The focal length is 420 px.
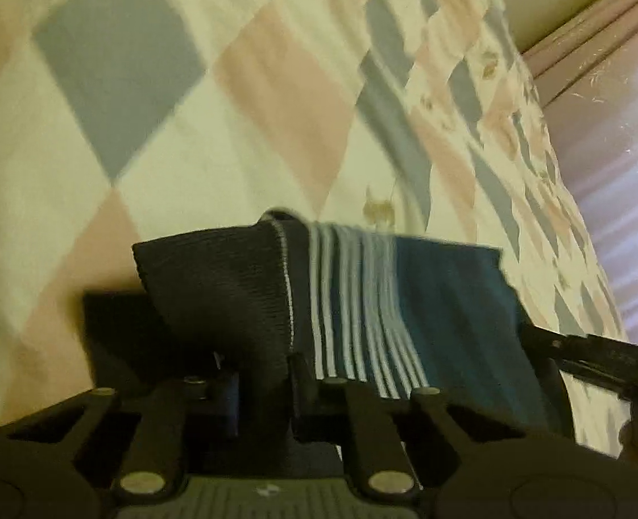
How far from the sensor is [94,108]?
0.645 ft

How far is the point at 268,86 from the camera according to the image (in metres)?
0.300

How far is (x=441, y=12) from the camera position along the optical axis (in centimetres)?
72.6

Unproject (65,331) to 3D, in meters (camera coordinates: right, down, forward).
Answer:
(-0.103, 0.030, 0.149)

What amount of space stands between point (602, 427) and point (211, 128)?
830 millimetres

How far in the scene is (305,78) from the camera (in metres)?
0.331

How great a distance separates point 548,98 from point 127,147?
2157mm

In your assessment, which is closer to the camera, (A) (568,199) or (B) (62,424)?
(B) (62,424)

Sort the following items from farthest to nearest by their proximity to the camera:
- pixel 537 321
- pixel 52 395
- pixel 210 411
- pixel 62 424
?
pixel 537 321 > pixel 52 395 > pixel 210 411 > pixel 62 424

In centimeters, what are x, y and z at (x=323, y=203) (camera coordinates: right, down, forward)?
(0.4, -3.8, 28.7)

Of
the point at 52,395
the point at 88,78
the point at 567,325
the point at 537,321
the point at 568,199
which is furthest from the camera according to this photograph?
the point at 568,199

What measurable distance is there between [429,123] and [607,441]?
0.687 m

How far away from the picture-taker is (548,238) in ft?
2.516

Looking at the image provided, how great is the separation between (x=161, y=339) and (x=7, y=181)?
11.0cm

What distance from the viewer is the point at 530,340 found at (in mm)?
271

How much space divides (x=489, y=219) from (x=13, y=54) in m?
0.546

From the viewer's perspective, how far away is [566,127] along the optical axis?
1728mm

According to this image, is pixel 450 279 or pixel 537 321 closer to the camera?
pixel 450 279

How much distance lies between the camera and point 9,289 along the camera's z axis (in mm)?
143

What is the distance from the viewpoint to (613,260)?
5.149 ft

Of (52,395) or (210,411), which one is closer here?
(210,411)

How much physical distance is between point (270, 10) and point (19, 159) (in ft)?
0.914

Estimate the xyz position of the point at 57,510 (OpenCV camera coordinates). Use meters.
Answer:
(-0.037, 0.038, 0.045)
